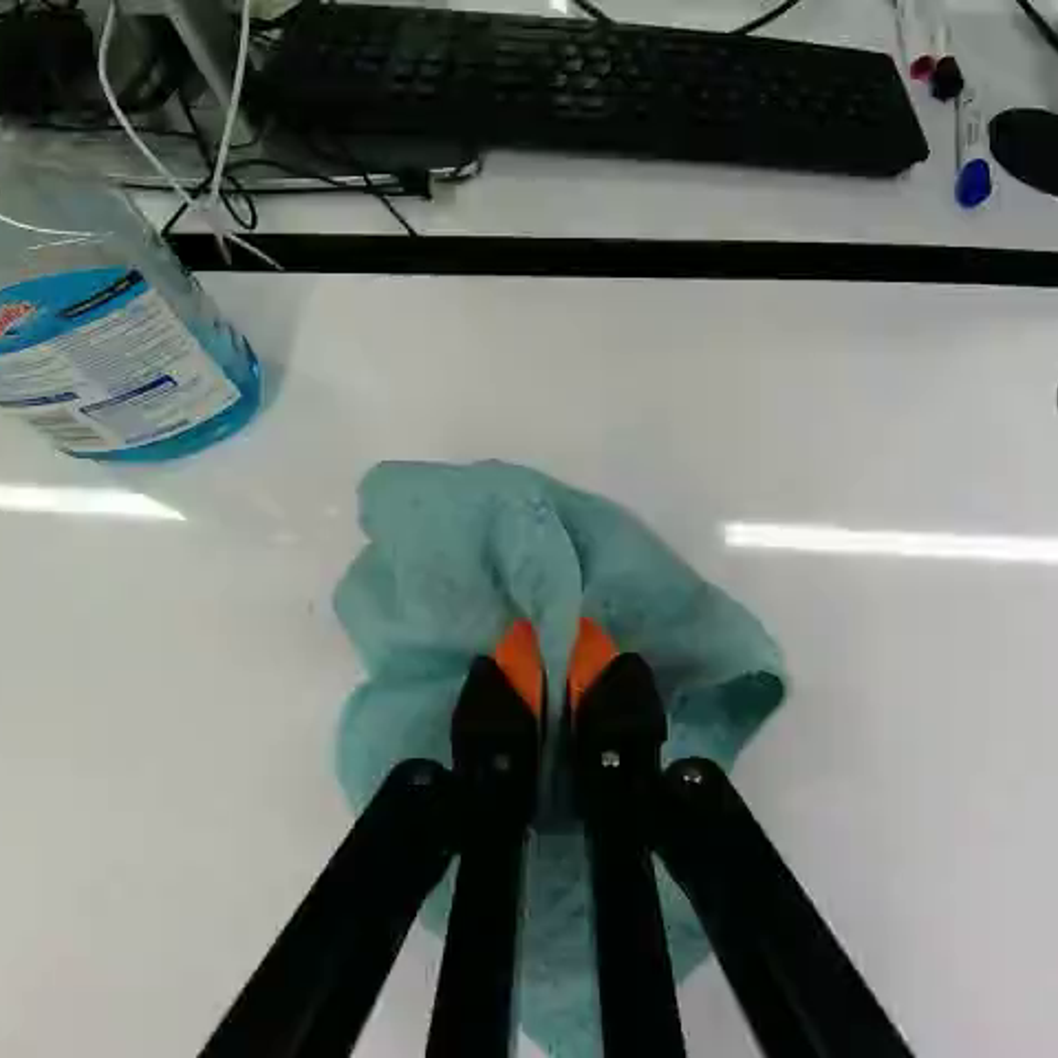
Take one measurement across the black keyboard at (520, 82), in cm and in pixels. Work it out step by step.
Physical size ≈ 42.7 cm
Opposite edges: (268, 63), (914, 113)
Size in pixels = sqrt((914 - 268)^2 + (113 - 63)^2) = 648 px
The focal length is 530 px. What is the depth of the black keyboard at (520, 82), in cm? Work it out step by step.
Distance from the camera = focal length * physical size / size in pixels = 530 * 42.7 / 648 = 34.9 cm
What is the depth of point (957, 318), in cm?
32.5
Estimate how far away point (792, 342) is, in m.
0.319
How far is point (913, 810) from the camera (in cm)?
23.7
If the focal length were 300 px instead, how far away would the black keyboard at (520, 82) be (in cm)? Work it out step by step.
Distance from the camera = focal length * physical size / size in pixels = 300 * 42.7 / 648 = 19.8 cm
